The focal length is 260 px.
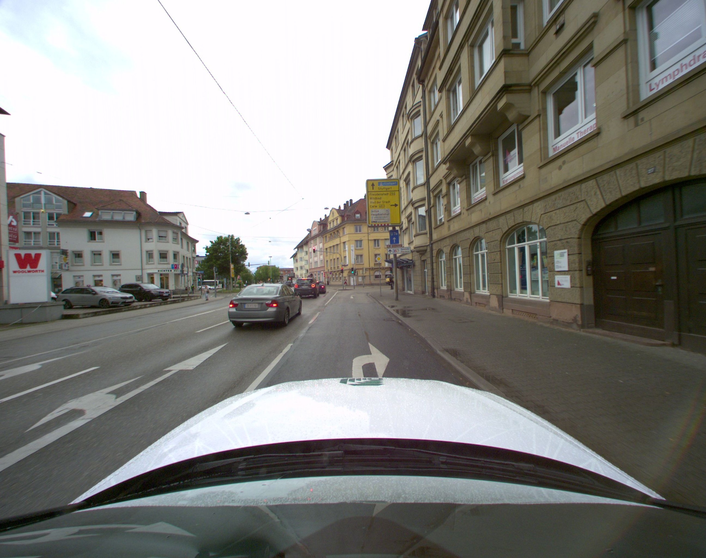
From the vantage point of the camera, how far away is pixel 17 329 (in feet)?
36.4

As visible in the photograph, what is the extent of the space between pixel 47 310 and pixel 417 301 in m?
18.9

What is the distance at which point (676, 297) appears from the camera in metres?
4.57

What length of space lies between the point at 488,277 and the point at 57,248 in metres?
56.1

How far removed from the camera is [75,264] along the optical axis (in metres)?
38.2

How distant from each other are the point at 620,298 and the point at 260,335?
8.52 metres

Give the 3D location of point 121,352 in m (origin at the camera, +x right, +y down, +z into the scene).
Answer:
(-5.27, 1.65, 5.89)

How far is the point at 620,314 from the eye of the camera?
551cm

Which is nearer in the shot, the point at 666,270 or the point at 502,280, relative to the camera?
the point at 666,270

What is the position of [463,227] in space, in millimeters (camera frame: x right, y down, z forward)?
(4795, -2210, 11975)

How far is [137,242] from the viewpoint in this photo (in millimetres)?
40851

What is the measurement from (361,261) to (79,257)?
154 ft

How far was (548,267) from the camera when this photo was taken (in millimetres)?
6980

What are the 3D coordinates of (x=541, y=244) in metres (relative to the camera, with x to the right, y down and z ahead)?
(5.41, -0.97, 7.80)

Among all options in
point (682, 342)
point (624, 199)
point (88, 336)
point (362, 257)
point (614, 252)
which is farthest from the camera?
point (362, 257)

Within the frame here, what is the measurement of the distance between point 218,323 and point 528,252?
10.6 meters

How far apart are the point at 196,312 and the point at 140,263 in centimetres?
3690

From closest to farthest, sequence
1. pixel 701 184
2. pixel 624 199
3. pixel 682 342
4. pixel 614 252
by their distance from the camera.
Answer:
pixel 701 184
pixel 682 342
pixel 624 199
pixel 614 252

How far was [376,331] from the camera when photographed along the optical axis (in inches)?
311

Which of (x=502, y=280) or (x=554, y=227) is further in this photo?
(x=502, y=280)

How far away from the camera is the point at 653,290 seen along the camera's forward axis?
4909 millimetres

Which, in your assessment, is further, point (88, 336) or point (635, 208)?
point (88, 336)

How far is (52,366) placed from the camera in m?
5.07
